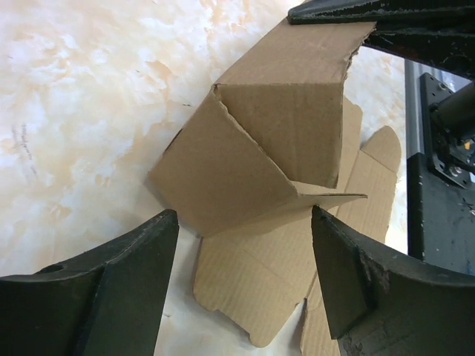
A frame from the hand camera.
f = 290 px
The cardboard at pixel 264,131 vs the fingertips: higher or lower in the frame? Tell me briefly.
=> The cardboard at pixel 264,131 is higher in the frame.
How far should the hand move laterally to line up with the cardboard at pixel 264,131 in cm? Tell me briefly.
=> Probably 0.8 centimetres to the right.
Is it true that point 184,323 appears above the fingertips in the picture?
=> No.
